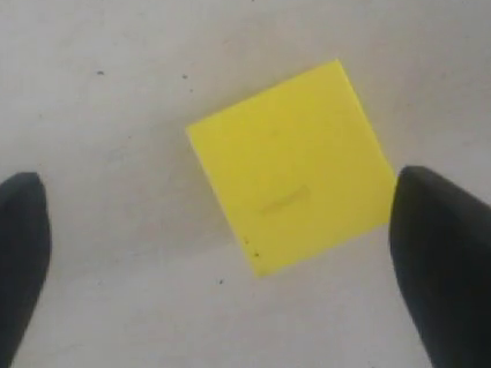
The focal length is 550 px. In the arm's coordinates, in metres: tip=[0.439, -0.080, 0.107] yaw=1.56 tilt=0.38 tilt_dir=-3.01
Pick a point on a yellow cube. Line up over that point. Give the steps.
Yellow cube: at (299, 173)
Where the gripper would land: (219, 189)
Error right in the picture ≈ 0.028 m
Error up in the picture ≈ 0.006 m
Picture right, in the arm's axes = (cos(yaw), sin(yaw)) = (cos(1.56), sin(1.56)) = (0.011, 1.000)
Picture up, in the arm's axes = (-sin(yaw), cos(yaw)) = (-1.000, 0.011)
Move = error right × picture right + error up × picture up = 0.028 × (0.011, 1.000) + 0.006 × (-1.000, 0.011) = (-0.006, 0.028) m
Goal = tip + move = (0.439, -0.080) + (-0.006, 0.028) = (0.433, -0.052) m
Length of the move = √((-0.006)² + 0.028²) = 0.029 m
Lined up already (within 0.02 m)? 0.029 ≥ 0.02, so no
